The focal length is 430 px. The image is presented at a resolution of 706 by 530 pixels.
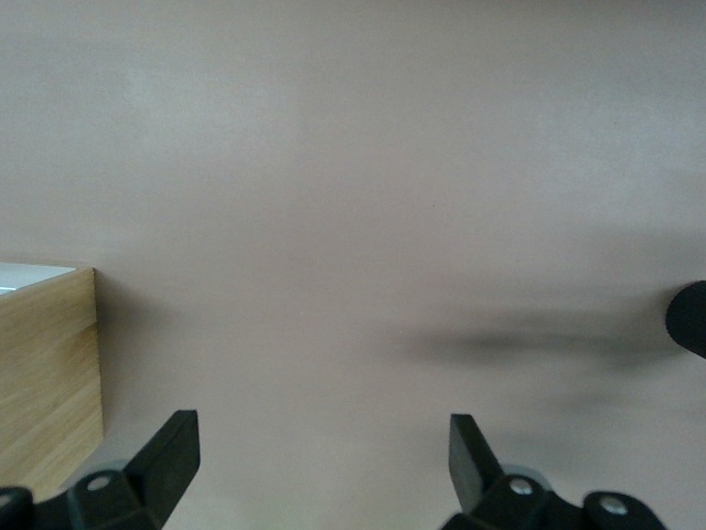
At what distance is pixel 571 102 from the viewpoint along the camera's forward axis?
1.612 ft

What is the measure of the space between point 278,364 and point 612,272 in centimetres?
44.8

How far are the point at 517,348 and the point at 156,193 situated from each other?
0.503 meters

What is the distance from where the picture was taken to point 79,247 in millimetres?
545

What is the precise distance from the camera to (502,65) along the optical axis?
485 mm

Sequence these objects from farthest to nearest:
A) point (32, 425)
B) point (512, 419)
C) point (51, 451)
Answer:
point (512, 419) → point (51, 451) → point (32, 425)

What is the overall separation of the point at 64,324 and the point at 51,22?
34.9 centimetres

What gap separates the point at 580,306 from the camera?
1.791 feet

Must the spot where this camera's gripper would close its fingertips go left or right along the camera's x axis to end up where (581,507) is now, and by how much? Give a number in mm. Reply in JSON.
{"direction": "right", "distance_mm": 66}

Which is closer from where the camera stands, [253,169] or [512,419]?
[253,169]

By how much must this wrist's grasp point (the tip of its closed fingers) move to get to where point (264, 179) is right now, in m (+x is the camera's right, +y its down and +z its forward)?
(-0.101, -0.166, 0.356)

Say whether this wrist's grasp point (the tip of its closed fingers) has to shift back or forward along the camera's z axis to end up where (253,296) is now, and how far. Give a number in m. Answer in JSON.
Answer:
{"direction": "forward", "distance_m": 0.390}

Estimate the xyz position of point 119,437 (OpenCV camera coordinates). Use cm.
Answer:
(-33.8, 24.5, 60.6)

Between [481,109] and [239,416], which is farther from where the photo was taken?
[239,416]

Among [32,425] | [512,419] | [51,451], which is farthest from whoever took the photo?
[512,419]

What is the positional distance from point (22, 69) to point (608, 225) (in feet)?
2.385

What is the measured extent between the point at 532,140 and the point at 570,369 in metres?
0.303

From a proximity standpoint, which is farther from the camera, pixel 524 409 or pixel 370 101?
pixel 524 409

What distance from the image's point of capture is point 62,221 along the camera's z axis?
1.765 ft

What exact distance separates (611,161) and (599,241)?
0.315 feet

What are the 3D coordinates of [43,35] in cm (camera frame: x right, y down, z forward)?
(-36.1, -26.7, 49.0)

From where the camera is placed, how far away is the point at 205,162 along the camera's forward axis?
0.517 metres

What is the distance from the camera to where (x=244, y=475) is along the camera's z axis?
61.5 centimetres

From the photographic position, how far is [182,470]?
0.135 metres

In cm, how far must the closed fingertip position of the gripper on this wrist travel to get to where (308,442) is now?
47.9

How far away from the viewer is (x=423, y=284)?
545mm

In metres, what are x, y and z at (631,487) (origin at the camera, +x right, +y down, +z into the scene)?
(0.393, 0.314, 0.602)
